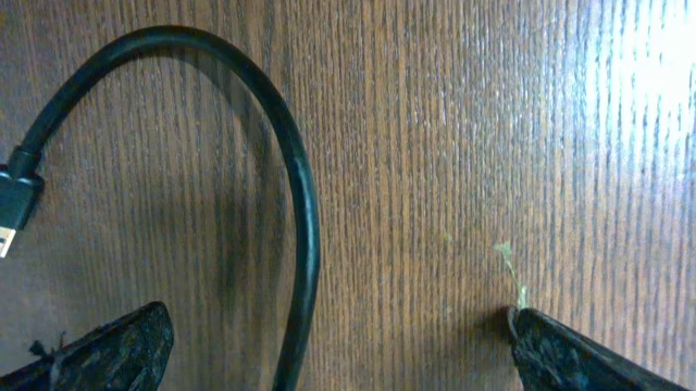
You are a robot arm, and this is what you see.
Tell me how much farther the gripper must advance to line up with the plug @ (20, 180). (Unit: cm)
4.3 cm.
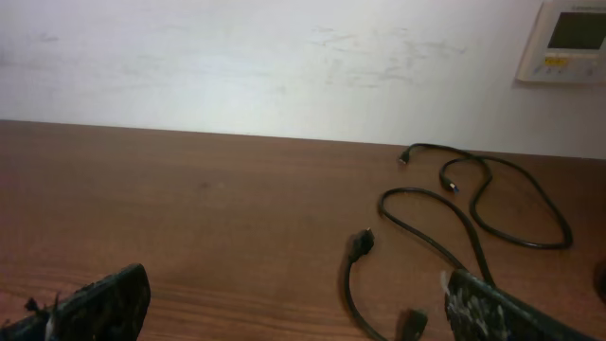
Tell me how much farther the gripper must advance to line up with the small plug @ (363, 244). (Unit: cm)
21.8 cm.
